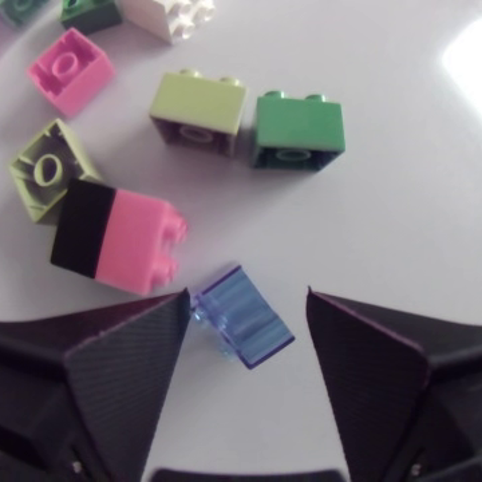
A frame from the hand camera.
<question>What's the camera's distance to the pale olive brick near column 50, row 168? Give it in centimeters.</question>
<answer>About 10.7 cm</answer>
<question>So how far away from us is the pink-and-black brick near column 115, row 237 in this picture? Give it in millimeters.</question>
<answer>About 93 mm</answer>
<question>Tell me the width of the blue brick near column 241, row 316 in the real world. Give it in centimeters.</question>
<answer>About 1.8 cm</answer>
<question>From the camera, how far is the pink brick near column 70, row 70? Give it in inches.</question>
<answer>About 4.2 in</answer>
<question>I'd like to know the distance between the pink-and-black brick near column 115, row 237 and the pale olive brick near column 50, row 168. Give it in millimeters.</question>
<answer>About 50 mm</answer>
